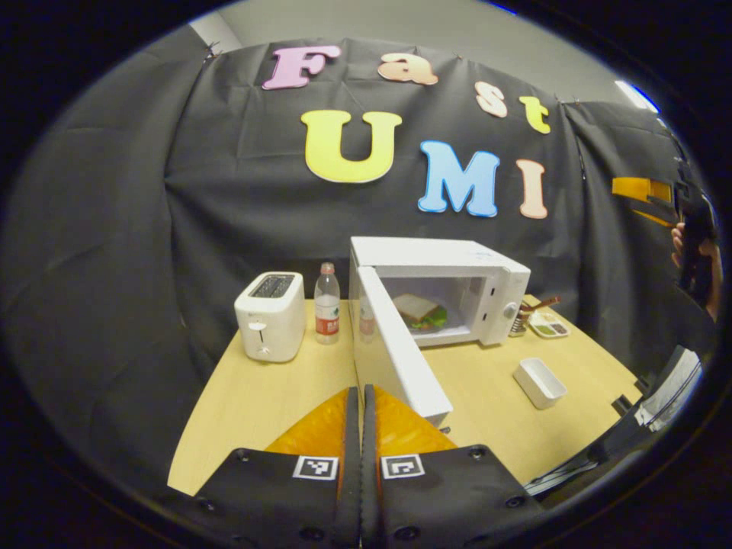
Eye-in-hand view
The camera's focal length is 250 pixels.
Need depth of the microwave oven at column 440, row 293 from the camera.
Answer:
Approximately 75 cm
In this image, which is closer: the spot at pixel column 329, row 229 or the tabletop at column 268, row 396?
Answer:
The tabletop at column 268, row 396
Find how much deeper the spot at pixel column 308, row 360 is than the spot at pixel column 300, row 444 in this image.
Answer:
Approximately 47 cm
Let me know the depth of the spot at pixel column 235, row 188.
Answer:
Approximately 68 cm
